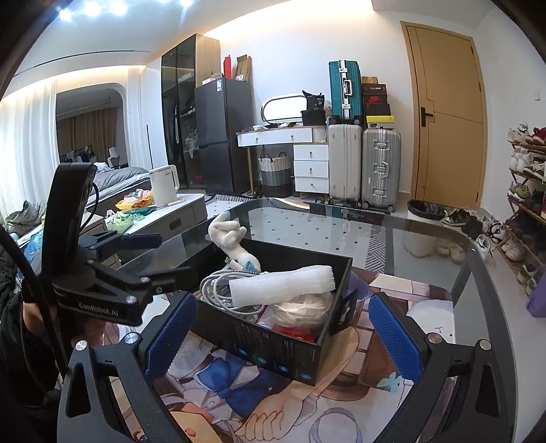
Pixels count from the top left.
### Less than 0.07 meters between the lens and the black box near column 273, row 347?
Nope.

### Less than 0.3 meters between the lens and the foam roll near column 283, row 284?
Yep.

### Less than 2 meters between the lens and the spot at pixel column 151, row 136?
Nope.

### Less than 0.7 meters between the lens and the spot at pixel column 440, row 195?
Nope.

